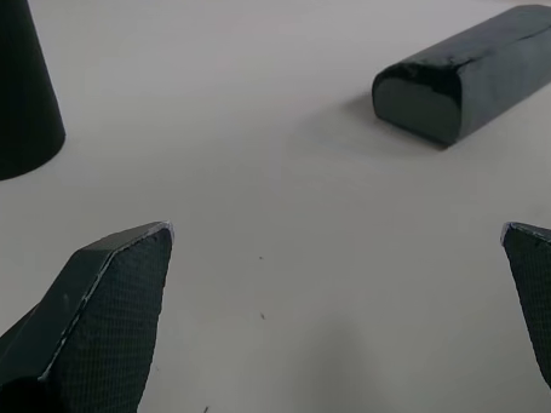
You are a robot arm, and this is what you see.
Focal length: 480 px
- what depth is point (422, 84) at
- 9.8in
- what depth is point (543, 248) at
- 3.3in
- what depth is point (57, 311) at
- 2.6in
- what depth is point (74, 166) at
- 9.8in
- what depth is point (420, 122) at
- 10.2in
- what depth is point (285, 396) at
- 5.8in
